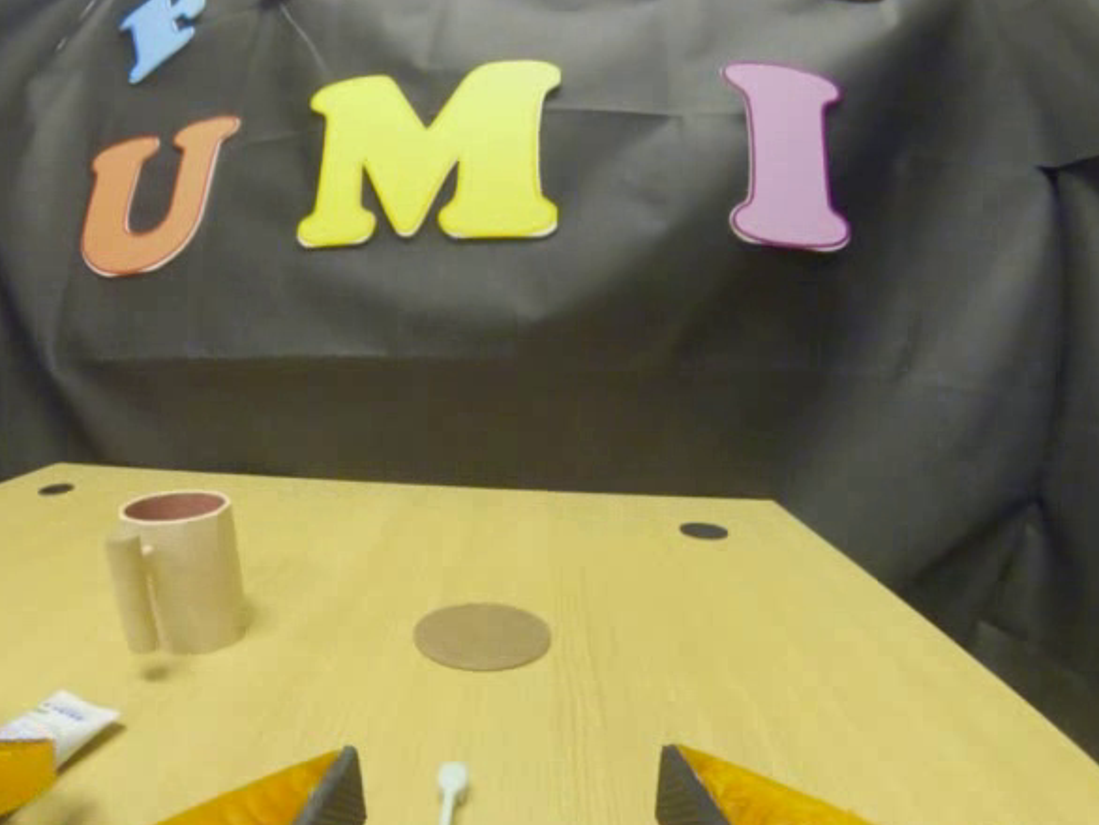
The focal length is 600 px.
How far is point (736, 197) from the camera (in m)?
0.598
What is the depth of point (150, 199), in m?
0.720
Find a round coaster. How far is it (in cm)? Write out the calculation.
Pixel: (481, 638)
Edges: (415, 637), (550, 637)
Size in pixels = 550 - 415 = 135 px
Actual size ~ 9.1 cm
Distance = focal length * actual size / size in pixels = 600 * 9.1 / 135 = 40.4 cm
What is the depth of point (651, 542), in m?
0.582
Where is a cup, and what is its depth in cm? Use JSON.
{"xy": [171, 544], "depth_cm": 31.4}
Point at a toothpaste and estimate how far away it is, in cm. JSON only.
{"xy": [62, 722], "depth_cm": 22.1}
